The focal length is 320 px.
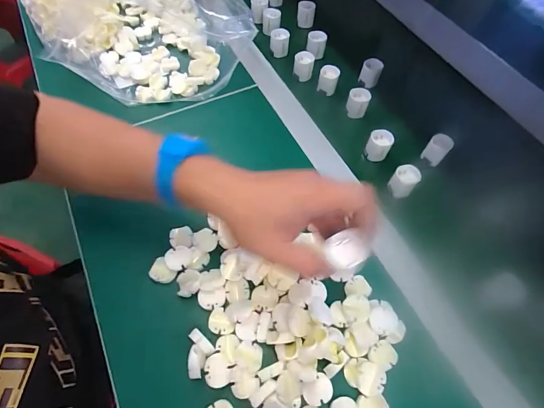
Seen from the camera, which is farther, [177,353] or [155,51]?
[155,51]

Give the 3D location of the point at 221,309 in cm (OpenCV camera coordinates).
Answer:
(-5.2, 10.7, 33.4)

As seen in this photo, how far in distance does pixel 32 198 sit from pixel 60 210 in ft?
0.139

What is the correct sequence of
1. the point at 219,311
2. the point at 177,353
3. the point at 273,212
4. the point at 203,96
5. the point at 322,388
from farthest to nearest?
the point at 203,96 → the point at 177,353 → the point at 219,311 → the point at 322,388 → the point at 273,212

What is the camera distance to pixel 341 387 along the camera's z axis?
30.6 centimetres

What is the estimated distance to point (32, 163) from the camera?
309 millimetres

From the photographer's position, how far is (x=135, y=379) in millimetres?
362

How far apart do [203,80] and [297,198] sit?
0.330 metres

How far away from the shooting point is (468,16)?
42.73 inches

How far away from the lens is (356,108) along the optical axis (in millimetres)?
475

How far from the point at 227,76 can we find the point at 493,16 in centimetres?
104.3

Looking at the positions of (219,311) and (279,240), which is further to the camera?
(219,311)

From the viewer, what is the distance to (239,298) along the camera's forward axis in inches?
13.27

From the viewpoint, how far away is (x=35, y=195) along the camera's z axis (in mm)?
522

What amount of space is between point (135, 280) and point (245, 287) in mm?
141

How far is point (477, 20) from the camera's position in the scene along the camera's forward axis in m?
1.067

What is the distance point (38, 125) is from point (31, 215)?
31.3cm

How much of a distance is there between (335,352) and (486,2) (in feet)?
4.119

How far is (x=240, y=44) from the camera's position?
0.503 meters

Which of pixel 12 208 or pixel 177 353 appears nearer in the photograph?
pixel 177 353

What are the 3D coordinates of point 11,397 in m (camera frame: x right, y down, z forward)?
(-0.185, 0.137, 0.238)

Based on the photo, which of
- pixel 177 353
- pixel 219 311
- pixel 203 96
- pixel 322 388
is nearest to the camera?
pixel 322 388

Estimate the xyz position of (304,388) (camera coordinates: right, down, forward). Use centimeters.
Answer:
(3.0, 17.0, 30.2)
